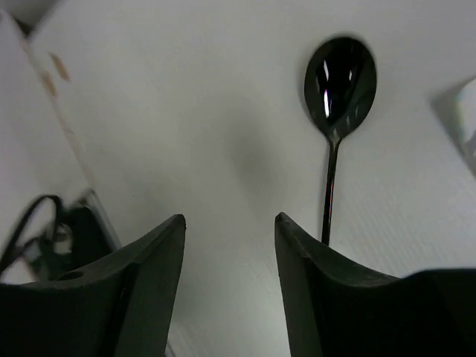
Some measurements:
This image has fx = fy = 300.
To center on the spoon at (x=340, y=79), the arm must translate right.
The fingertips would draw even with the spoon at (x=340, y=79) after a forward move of 6.6 centimetres.
